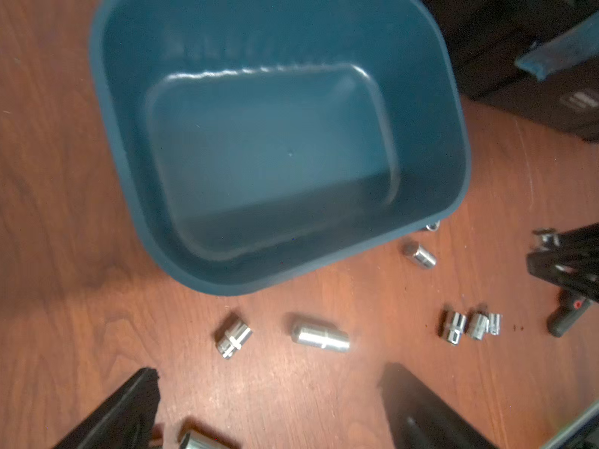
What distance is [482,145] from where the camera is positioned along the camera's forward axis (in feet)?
1.087

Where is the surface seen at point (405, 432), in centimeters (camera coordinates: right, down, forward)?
(3.3, 6.2, 8.3)

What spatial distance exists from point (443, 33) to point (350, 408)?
33.2cm

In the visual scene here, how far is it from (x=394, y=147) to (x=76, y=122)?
0.875 feet

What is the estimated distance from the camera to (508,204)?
1.131 ft

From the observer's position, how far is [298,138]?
0.222 metres

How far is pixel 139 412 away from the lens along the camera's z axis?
0.241 ft

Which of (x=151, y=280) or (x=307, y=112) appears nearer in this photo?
(x=151, y=280)

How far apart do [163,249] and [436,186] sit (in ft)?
0.714

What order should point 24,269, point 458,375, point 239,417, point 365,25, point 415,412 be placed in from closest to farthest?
point 415,412 < point 24,269 < point 239,417 < point 365,25 < point 458,375

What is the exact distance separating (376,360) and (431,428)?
7.52 inches

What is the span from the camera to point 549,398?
0.354 m

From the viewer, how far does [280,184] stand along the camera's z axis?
211mm

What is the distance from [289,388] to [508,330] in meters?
0.287

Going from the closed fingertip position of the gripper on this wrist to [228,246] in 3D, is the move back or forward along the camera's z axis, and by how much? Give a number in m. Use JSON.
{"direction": "forward", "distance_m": 0.093}

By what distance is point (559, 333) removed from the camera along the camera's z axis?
1.172 feet

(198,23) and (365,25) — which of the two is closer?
(198,23)

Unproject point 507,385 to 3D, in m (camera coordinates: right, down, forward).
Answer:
(0.243, 0.179, 0.321)

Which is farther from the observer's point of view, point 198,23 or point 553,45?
point 553,45

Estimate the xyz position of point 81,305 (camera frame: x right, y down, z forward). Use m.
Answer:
(-0.142, 0.050, 0.149)

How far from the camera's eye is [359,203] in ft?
0.793

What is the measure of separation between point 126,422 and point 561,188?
54.4 centimetres

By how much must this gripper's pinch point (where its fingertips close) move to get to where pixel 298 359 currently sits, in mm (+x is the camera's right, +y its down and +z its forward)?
(8, 55, 118)

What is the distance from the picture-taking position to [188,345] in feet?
0.575

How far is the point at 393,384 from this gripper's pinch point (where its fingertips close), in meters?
0.042

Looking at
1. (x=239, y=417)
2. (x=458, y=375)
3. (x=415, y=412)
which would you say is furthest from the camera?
(x=458, y=375)

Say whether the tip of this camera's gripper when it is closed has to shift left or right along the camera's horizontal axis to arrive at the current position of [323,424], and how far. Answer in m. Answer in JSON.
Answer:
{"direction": "right", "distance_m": 0.030}
